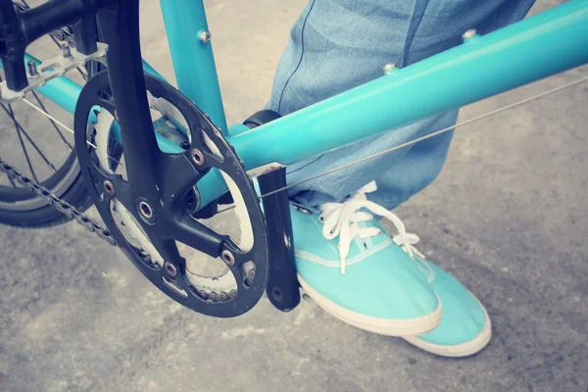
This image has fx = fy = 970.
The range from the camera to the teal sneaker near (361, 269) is 86.4 cm.
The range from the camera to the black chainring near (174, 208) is 74.8 cm.
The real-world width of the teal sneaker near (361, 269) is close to 10.3 cm.
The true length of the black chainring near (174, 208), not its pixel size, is 21.6 cm.
